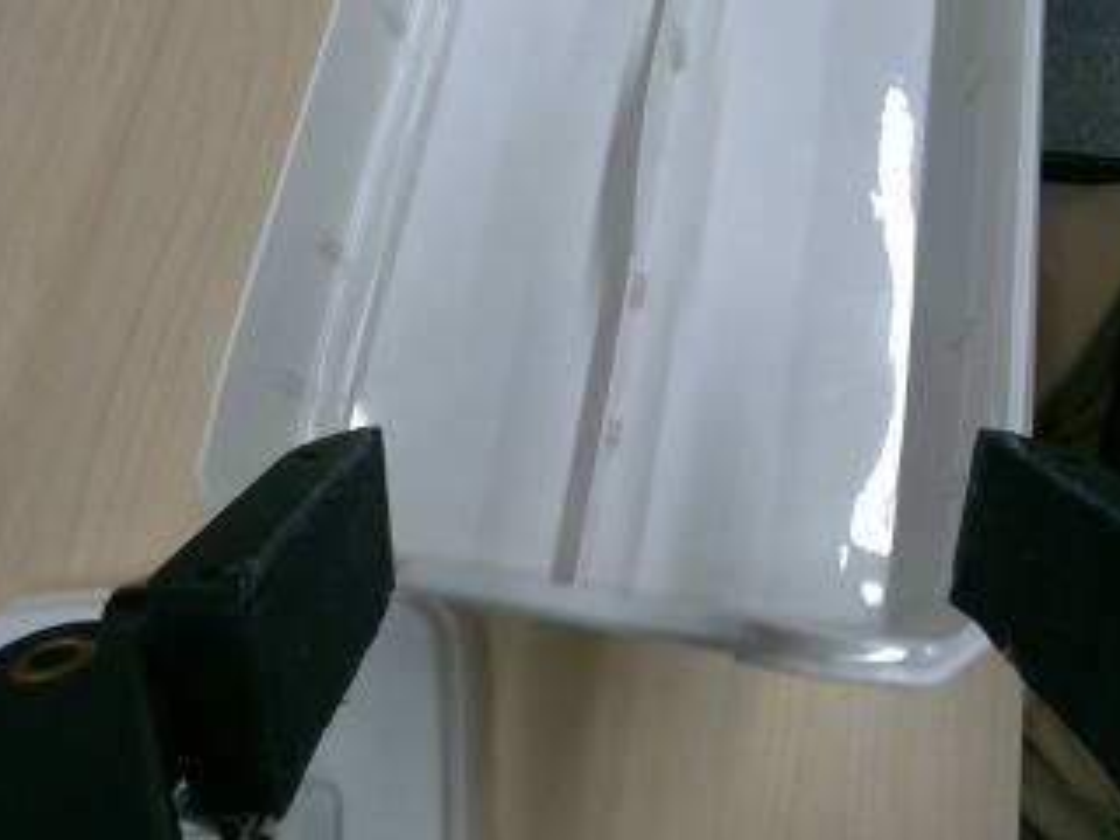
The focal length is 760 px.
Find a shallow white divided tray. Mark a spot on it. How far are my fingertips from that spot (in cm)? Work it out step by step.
Where the fingertips would meet: pixel (673, 470), depth ≈ 11.4 cm
Shallow white divided tray: pixel (729, 271), depth ≈ 20.6 cm
Ahead = object depth - fingertip depth = 20.6 - 11.4 = 9.2 cm
Right of the fingertips ≈ 2.3 cm
Down from the fingertips ≈ -4.8 cm
Straight-line distance = sqrt(ahead^2 + right^2 + down^2) = sqrt(9.2^2 + 2.3^2 + (-4.8)^2) = 10.6 cm
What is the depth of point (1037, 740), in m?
0.318
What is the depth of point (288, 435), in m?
0.188
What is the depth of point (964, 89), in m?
0.209
